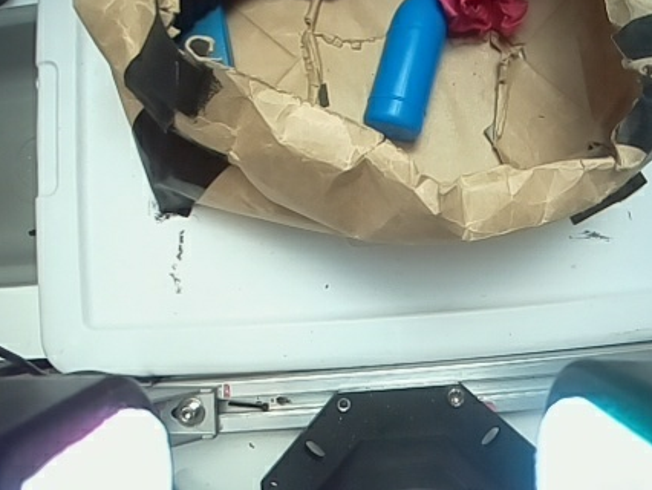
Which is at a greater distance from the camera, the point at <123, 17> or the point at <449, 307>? the point at <449, 307>
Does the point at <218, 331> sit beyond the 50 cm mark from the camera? no
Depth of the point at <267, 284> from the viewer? 28.9 cm
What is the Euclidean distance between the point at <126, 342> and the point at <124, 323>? 1.0 cm
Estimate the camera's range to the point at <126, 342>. 29.0 cm
